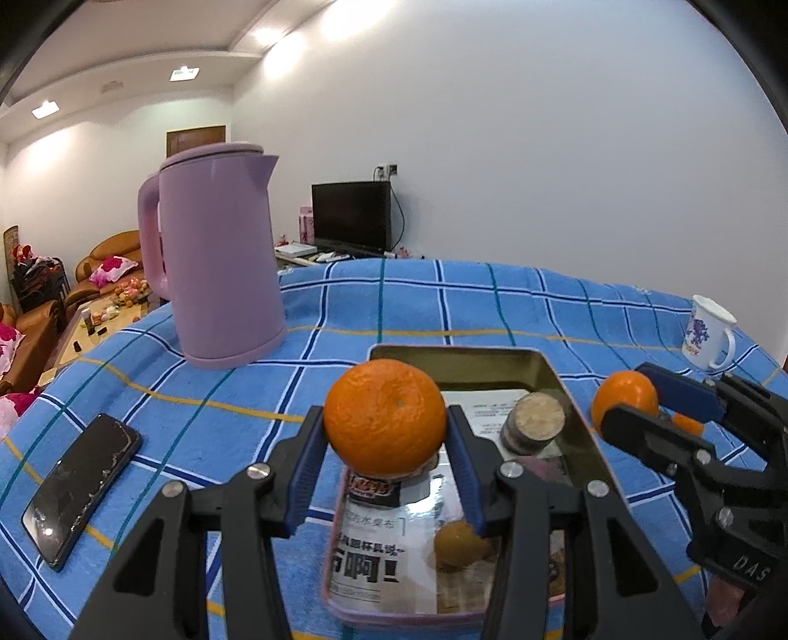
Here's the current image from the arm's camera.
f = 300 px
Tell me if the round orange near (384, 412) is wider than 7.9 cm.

nope

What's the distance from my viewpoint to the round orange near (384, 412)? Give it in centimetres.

approximately 9.7 cm

